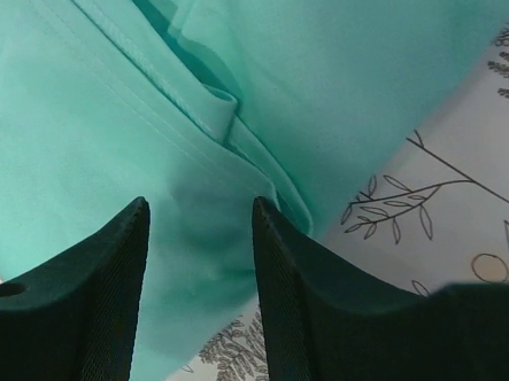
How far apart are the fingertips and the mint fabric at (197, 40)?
5.5 centimetres
